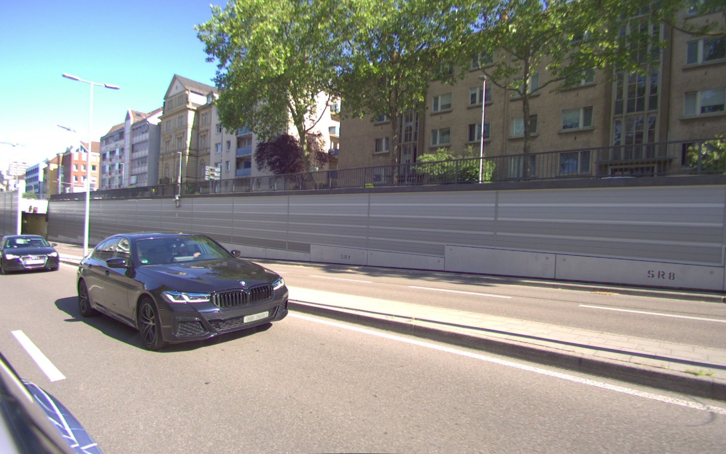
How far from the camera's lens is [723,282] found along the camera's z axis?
964 cm

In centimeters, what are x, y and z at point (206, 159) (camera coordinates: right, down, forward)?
(-2350, -1002, 5870)

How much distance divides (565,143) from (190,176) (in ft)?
176

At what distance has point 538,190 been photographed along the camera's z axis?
12658mm

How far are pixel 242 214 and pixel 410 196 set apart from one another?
13055 mm

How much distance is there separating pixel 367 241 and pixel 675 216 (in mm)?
11018

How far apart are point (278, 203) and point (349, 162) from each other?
16.8 metres

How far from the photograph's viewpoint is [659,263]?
34.4 ft

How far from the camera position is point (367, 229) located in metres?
17.6

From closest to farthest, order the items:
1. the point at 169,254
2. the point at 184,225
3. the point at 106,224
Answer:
the point at 169,254, the point at 184,225, the point at 106,224

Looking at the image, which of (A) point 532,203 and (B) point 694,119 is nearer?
(A) point 532,203

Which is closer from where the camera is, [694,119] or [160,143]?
[694,119]

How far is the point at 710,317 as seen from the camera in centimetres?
703

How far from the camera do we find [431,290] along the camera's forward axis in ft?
34.8

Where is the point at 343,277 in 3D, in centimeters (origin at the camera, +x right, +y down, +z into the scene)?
(-53, 189, 1419)

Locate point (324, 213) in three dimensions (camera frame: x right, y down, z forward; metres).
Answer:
(-1.67, -0.61, 19.53)

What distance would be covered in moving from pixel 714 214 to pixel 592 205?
2.75 m

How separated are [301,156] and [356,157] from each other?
5379mm

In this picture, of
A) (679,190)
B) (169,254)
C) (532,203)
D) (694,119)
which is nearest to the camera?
(169,254)

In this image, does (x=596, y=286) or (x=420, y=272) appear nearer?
(x=596, y=286)

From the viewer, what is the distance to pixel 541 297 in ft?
31.4

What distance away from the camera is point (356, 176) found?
37036 mm

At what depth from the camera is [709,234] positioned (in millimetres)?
9850
